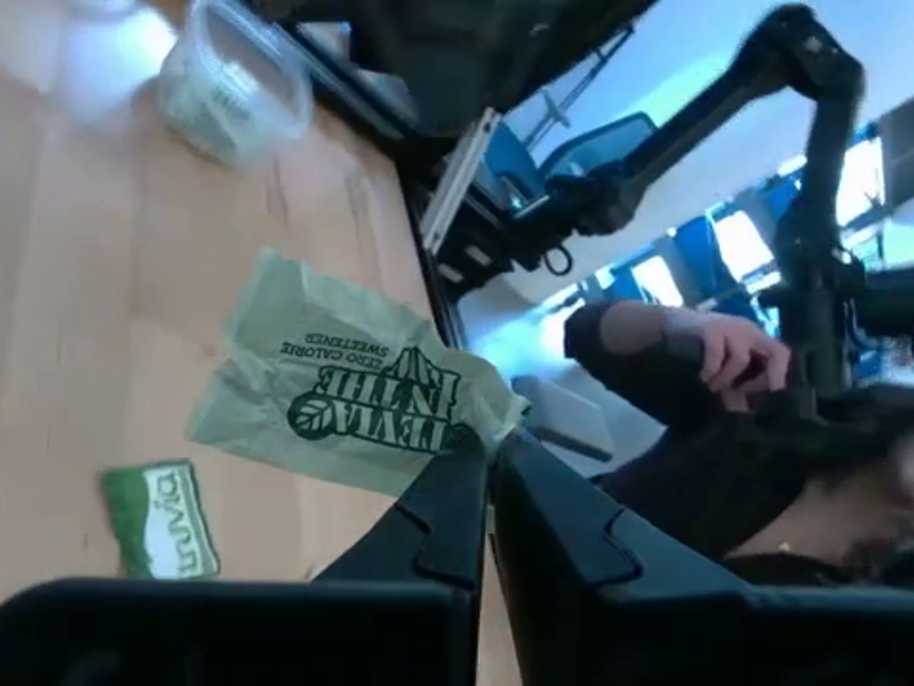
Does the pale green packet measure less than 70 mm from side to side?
yes
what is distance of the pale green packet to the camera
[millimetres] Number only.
110
